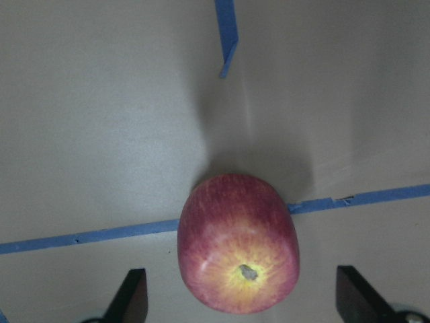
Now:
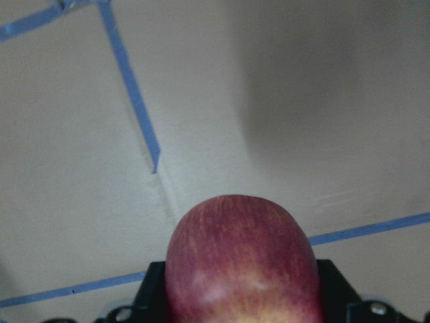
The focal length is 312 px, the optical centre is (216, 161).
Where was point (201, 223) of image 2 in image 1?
moved
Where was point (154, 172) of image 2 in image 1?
[224, 75]
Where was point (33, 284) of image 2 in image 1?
[18, 231]
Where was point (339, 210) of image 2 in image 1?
out of view
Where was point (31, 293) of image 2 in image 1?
[15, 242]
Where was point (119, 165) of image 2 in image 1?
[172, 59]
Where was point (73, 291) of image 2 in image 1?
[77, 240]
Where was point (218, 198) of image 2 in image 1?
moved
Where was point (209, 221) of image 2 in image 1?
moved
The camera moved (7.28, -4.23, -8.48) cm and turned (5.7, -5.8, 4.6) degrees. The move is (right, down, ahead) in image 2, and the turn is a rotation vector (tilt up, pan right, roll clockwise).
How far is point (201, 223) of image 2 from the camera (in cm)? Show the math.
Same point in image 1: it moved, so can't triangulate
Depth: about 12.8 cm
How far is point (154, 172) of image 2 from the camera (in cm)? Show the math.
Same point in image 1: (224, 75)
Lens distortion: small
Without the rotation = (224, 75) rotated by (-5.7, 5.8, -4.6) degrees = (250, 106)
Disparity in x = 250 - 154 = 96 px
Pixels from centre = 250 - 216 = 34 px
Depth = (focal length * move right - pixels from centre * move ahead) / disparity = (312 * 7.28 - 34 * (-8.48)) / 96 = (2271.36 - (-288.32)) / 96 = 2559.68 / 96 = 26.7 cm
